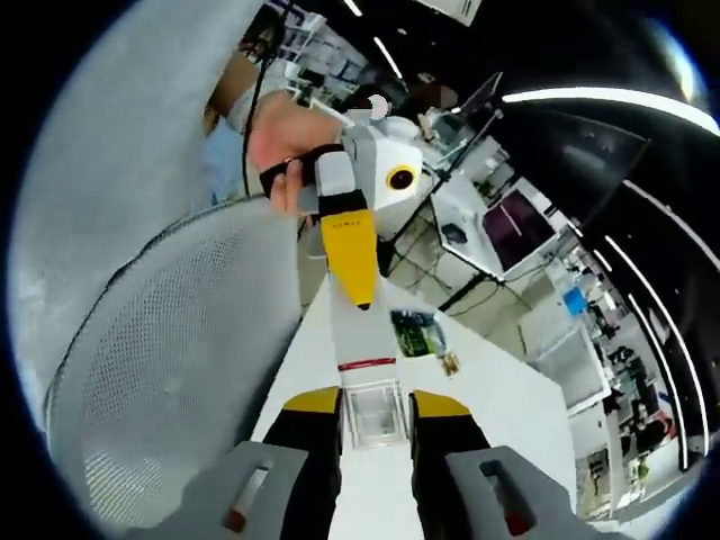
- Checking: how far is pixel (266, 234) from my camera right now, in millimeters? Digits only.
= 242
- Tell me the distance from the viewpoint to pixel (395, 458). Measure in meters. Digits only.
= 0.301
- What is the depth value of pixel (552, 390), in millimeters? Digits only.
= 730
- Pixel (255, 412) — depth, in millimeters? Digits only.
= 264
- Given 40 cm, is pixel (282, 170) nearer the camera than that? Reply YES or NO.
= YES.
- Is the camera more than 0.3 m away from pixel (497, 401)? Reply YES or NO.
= YES.
